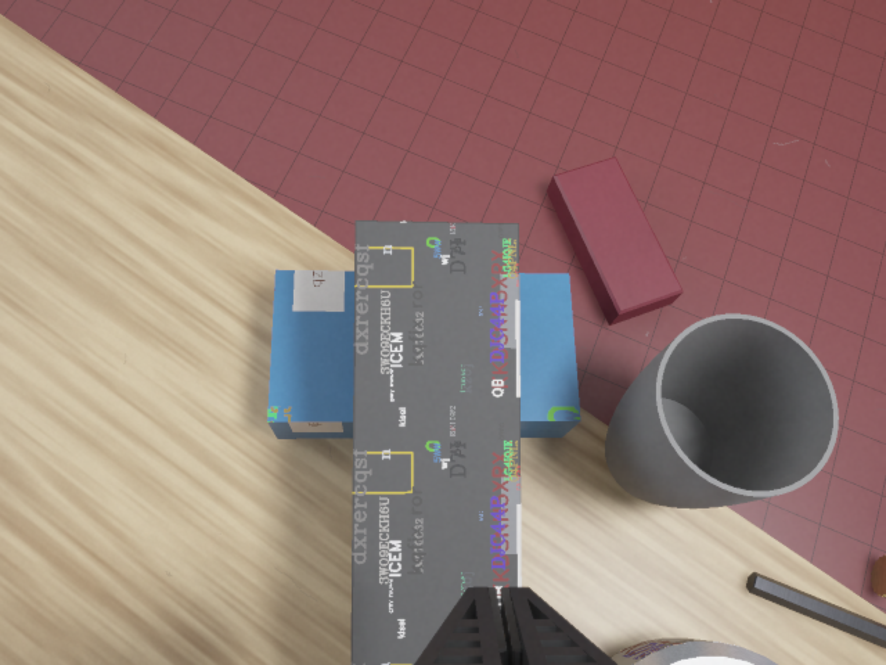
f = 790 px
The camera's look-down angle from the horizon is 70°.
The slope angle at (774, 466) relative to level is 87°.
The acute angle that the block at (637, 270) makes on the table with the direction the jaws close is 69°.
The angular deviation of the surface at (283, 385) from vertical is 90°.
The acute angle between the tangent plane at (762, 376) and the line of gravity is 2°.
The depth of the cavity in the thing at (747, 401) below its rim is 2.7 inches.
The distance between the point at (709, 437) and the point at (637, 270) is 2.6 inches.
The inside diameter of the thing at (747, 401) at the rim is 1.9 inches.
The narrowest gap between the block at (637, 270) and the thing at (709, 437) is 1.2 inches.
